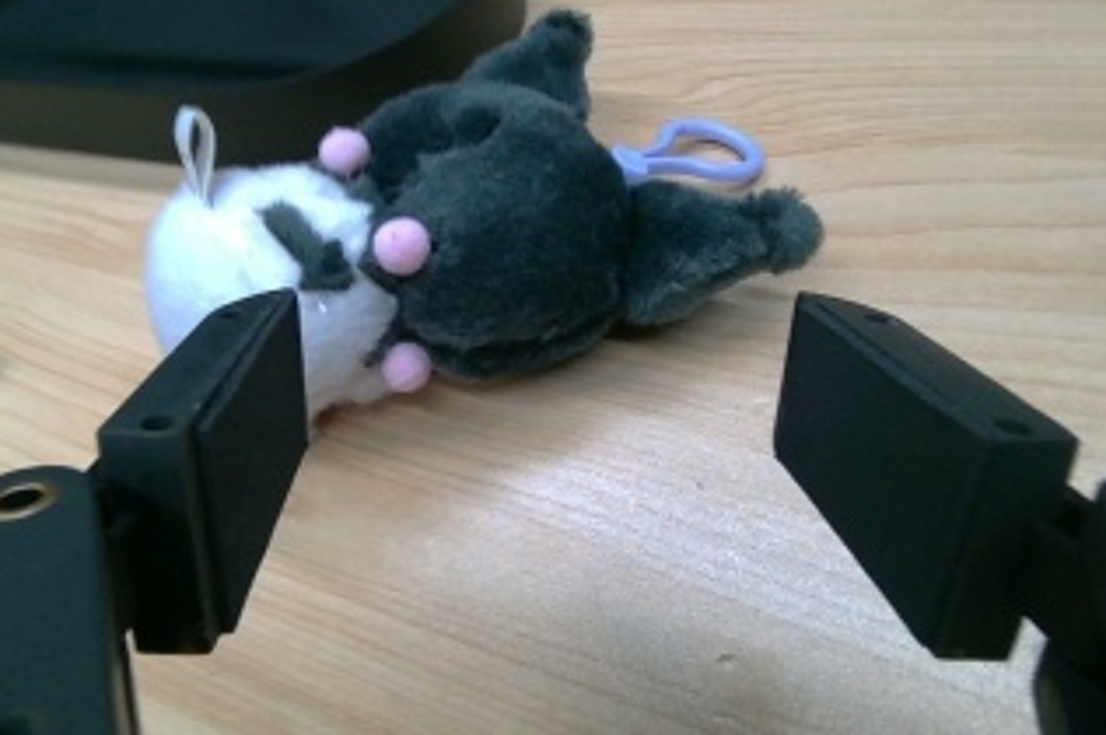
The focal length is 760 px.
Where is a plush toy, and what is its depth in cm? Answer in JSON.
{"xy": [467, 239], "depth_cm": 13.9}
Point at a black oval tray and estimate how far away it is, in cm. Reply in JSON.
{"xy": [264, 8], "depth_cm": 31.3}
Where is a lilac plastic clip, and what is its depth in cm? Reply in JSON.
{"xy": [719, 131], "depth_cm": 20.7}
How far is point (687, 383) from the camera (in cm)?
16.0
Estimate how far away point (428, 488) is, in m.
0.156
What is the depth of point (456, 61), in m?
0.233
